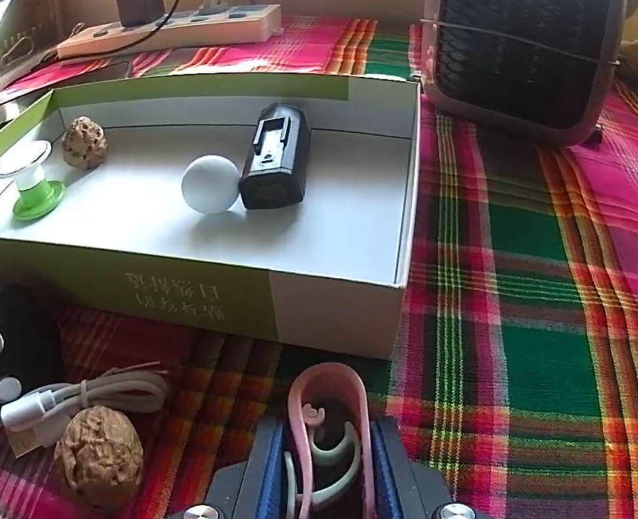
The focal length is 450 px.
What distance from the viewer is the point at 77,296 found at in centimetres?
15.4

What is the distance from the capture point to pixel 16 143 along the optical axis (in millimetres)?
231

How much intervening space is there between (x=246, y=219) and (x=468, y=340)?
0.105m

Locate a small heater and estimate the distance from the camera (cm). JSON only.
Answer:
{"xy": [527, 31], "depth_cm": 20.8}

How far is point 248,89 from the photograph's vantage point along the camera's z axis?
23.8cm

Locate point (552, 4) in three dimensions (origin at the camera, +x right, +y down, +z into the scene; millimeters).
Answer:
(124, -142, 192)

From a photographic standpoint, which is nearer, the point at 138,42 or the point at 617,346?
the point at 617,346

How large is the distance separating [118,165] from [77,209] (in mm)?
40

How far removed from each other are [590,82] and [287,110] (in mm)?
169

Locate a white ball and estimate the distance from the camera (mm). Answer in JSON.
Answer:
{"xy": [211, 184], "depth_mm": 185}

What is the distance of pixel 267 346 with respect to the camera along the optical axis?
0.147 m

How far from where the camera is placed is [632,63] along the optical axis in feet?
1.244

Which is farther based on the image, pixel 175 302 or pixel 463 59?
pixel 463 59

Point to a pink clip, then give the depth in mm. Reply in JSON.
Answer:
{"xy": [299, 424], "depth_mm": 110}

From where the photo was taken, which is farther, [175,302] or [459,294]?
[459,294]

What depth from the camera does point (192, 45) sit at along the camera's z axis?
40.8 cm

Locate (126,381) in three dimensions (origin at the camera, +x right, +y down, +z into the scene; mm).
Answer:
(-59, 36, 124)

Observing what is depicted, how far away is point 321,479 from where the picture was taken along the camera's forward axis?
0.348 feet

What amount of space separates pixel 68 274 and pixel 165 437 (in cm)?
6.9

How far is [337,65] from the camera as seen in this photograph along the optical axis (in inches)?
13.57
